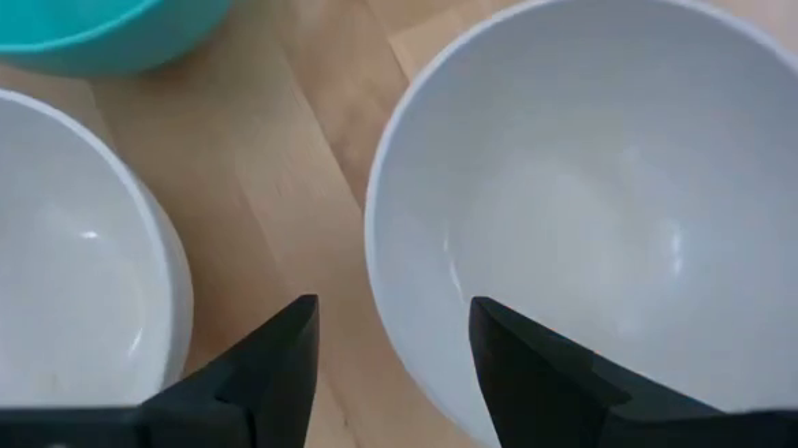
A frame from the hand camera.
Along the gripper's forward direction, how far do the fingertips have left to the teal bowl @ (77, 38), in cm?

approximately 4.8cm

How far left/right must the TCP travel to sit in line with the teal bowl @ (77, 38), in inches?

left: 3.7in

